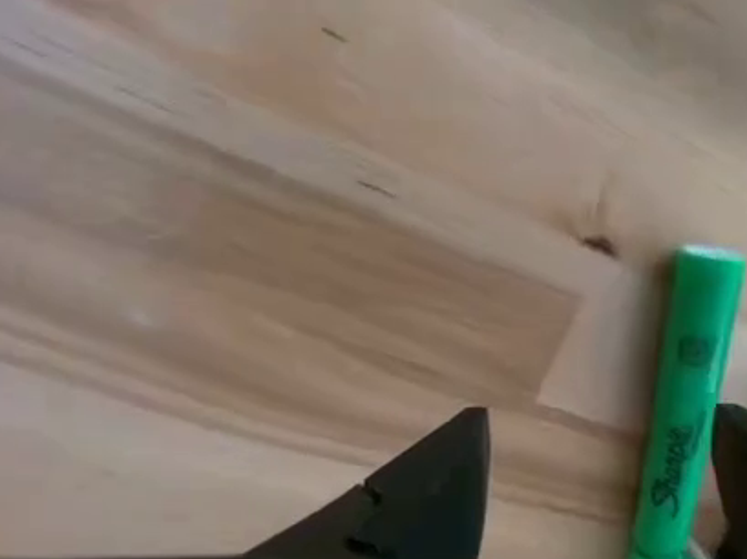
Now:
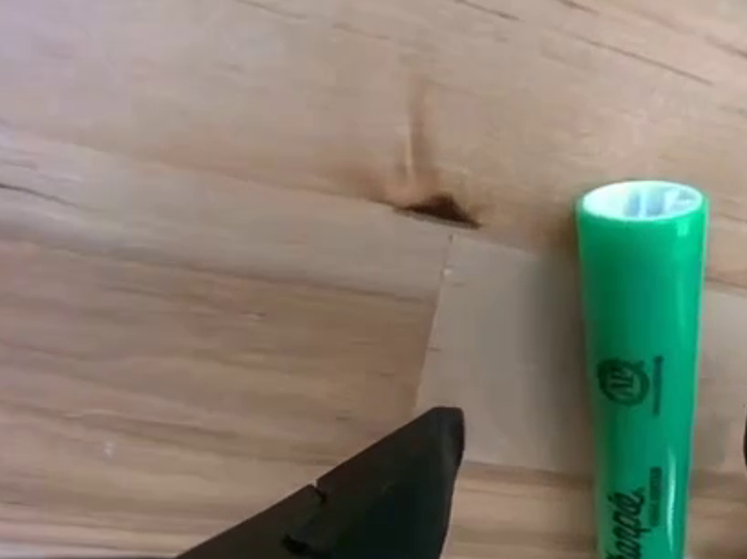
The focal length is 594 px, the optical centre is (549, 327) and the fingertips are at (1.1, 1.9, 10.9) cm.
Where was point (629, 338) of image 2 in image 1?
[702, 325]
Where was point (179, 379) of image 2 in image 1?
[421, 328]
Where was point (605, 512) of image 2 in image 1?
[660, 445]
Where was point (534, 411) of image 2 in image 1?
[619, 382]
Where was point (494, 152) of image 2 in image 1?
[637, 218]
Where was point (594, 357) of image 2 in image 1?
[675, 337]
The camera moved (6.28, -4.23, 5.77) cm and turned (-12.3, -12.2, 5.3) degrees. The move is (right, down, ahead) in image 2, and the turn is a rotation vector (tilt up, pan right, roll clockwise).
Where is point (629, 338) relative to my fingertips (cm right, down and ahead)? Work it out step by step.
Match in image 1: (702, 325)
Lens distortion: small
Corrected for the turn = (702, 325) rotated by (12.3, 12.2, -5.3) degrees = (847, 167)
Shift in x = 847 - 629 = 218 px
Pixels from centre = 847 - 549 = 298 px
Depth = (focal length * move right - pixels from centre * move ahead) / shift = (594 * 6.28 - 298 * 5.77) / 218 = (3730.32 - 1719.46) / 218 = 2010.86 / 218 = 9.2 cm
Right of the camera = (x - centre x) * depth / focal length = (629 - 549) * 9.2 / 594 = 1.2 cm
Down from the camera = (y - centre y) * depth / focal length = (338 - 327) * 9.2 / 594 = 0.2 cm
Offset = (right, down, depth) - fingertips = (1.2, 0.2, 9.2) - (1.1, 1.9, 10.9) = (0.1, -1.7, -1.7) cm
Between the fingers? no
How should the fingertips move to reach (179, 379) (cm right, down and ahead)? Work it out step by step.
Match in image 1: (421, 328)
Lens distortion: small
Corrected for the turn = (421, 328) rotated by (12.3, 12.2, -5.3) degrees = (543, 206)
Shift in x = 543 - 179 = 364 px
Pixels from centre = 543 - 549 = -6 px
Depth = (focal length * move right - pixels from centre * move ahead) / shift = (594 * 6.28 - (-6) * 5.77) / 364 = (3730.32 - (-34.62)) / 364 = 3764.94 / 364 = 10.3 cm
Right of the camera = (x - centre x) * depth / focal length = (179 - 549) * 10.3 / 594 = -6.4 cm
Down from the camera = (y - centre y) * depth / focal length = (379 - 327) * 10.3 / 594 = 0.9 cm
Offset = (right, down, depth) - fingertips = (-6.4, 0.9, 10.3) - (1.1, 1.9, 10.9) = (-7.5, -1.0, -0.6) cm
Between the fingers? no
